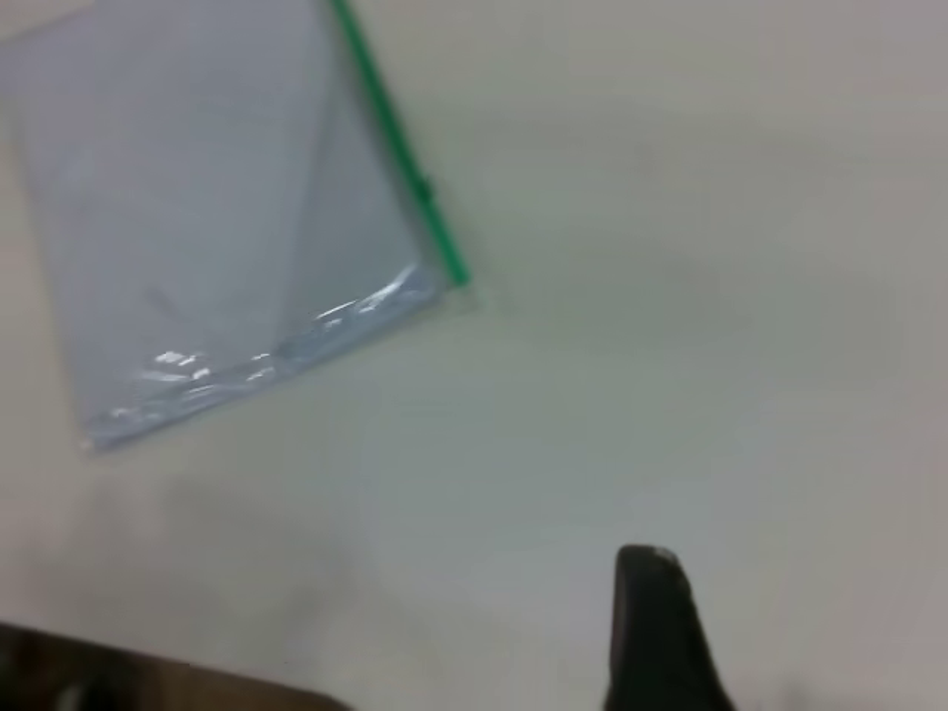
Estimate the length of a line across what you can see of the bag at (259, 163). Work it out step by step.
True size ≈ 22.8 cm
Edges: (40, 248), (395, 111)
Size in pixels = √((395 − 40)² + (248 − 111)²) = 381 px
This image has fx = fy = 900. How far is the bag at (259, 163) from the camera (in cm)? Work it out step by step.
Depth = focal length × true size ÷ size in pixels = 900 × 22.8 ÷ 381 = 53.9 cm
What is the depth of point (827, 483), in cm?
43.1
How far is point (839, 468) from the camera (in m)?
0.43
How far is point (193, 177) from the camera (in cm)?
54.7
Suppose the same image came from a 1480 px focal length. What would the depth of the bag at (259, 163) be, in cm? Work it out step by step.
Depth = focal length × true size ÷ size in pixels = 1480 × 22.8 ÷ 381 = 88.6 cm
